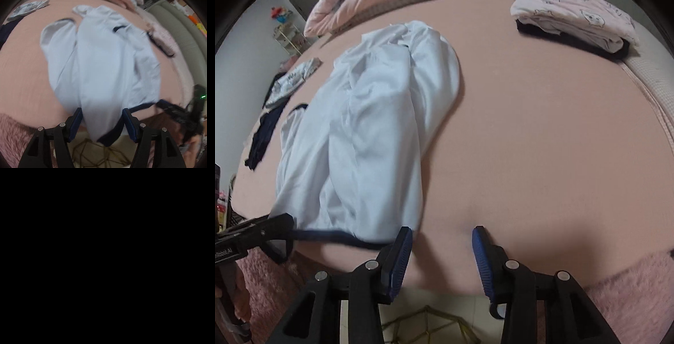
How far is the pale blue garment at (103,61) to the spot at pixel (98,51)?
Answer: 2.7 cm
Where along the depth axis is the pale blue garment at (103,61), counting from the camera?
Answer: 14.0 cm
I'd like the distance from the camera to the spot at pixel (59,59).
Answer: 12.7 cm
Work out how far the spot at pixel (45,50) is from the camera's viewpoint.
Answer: 12.7 cm
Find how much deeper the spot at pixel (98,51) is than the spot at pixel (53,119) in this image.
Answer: 3.1 cm
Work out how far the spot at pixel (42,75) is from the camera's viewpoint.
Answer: 12.1 cm
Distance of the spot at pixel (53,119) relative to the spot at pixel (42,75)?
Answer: 8.5 cm
